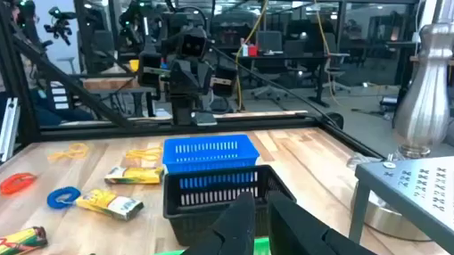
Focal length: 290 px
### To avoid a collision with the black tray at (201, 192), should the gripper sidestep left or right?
Right

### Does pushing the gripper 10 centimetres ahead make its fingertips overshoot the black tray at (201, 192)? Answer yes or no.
No

